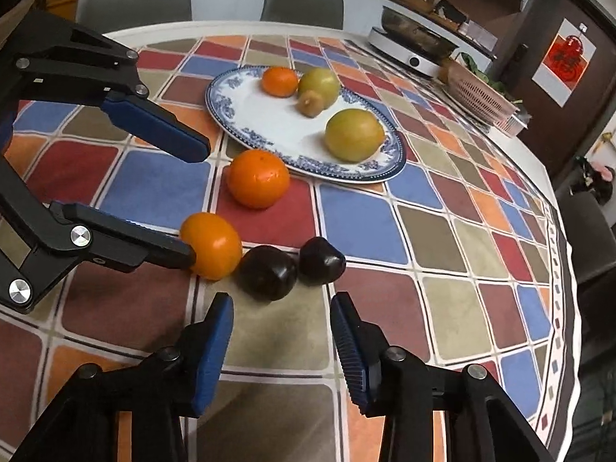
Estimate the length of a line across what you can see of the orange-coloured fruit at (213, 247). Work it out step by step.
Actual size ≈ 3.5 cm
Edge pixels: (201, 212), (223, 276)
Apparent size = √((223 − 201)² + (276 − 212)²) = 68 px
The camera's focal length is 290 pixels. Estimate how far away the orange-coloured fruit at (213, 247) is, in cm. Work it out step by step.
Distance = focal length × actual size / apparent size = 290 × 3.5 / 68 = 14.9 cm
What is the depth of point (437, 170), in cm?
31.5
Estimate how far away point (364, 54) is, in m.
0.62
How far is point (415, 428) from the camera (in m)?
0.05
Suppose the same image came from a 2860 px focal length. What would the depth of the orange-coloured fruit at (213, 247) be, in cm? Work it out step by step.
Distance = focal length × actual size / apparent size = 2860 × 3.5 / 68 = 147.2 cm
